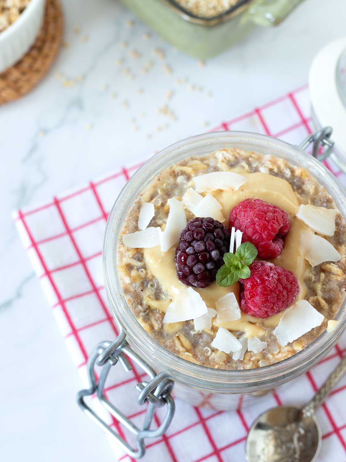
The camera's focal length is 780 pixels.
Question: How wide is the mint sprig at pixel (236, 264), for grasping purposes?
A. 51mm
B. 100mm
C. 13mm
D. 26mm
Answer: C.

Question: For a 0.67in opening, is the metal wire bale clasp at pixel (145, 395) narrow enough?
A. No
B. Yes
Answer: A.

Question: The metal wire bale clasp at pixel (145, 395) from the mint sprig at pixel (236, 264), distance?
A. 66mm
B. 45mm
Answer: A.

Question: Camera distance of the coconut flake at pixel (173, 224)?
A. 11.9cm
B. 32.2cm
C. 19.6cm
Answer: B.

